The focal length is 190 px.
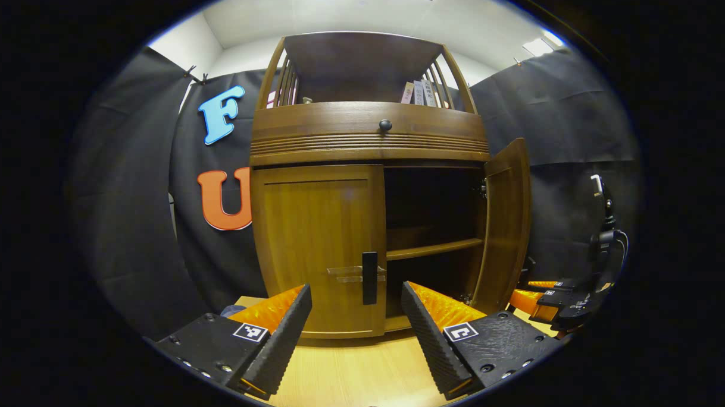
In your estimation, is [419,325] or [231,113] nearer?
[419,325]

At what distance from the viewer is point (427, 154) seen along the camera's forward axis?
0.356 m

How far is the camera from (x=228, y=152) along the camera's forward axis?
632mm

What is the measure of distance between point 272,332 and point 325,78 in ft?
2.996

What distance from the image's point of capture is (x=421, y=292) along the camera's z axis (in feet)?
0.405

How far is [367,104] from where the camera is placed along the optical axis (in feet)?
1.112

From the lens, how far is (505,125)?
75.1 centimetres

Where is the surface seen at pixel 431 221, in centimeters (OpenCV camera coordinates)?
(26.3, 8.0, 68.5)

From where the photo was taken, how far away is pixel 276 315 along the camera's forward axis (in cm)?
8.7

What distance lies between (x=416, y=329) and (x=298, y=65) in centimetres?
88.8

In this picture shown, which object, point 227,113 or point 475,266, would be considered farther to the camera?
point 227,113

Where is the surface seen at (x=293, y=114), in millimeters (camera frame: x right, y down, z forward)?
(-136, -200, 321)

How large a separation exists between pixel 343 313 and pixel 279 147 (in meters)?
0.442

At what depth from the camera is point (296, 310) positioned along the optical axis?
0.340ft

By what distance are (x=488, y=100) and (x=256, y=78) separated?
1.307m

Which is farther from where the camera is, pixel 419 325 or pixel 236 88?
pixel 236 88

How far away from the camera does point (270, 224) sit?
1.101 ft
